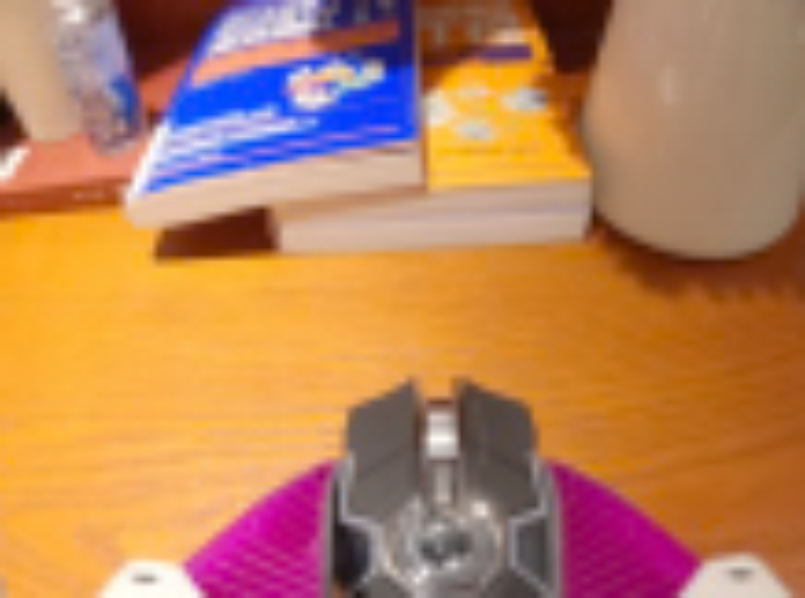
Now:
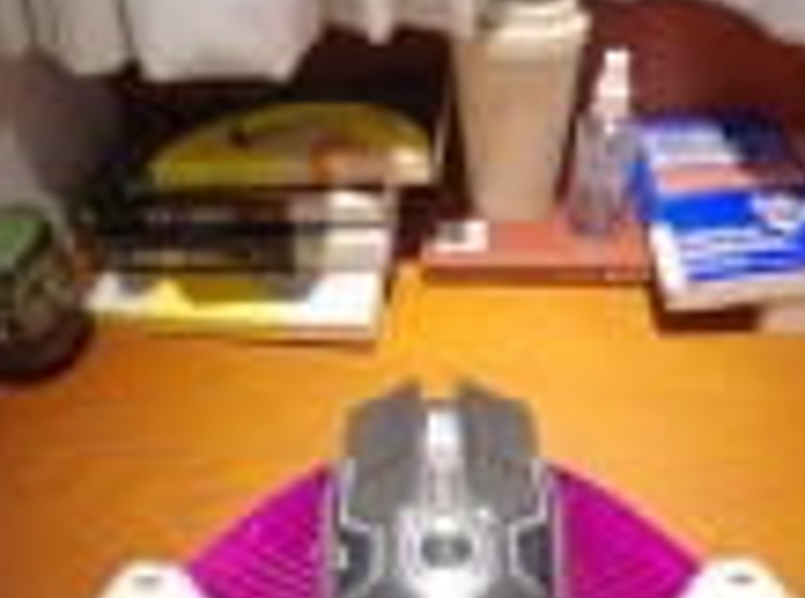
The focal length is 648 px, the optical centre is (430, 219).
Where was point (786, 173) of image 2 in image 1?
[373, 34]
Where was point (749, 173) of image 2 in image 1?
[320, 42]
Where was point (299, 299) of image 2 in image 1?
out of view
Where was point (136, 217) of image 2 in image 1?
out of view
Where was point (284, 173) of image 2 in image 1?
out of view
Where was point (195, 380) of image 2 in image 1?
out of view
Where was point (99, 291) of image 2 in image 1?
out of view
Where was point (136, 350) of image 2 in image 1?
out of view
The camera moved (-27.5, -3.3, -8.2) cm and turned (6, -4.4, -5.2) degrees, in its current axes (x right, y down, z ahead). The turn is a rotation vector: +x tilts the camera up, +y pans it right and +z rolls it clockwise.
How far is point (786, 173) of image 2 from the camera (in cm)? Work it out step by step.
In image 1: (373, 34)
Lens distortion: too large to triangulate
Estimated depth ≈ 44.8 cm
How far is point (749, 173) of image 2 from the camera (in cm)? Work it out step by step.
In image 1: (320, 42)
Lens distortion: too large to triangulate
Estimated depth ≈ 45.6 cm
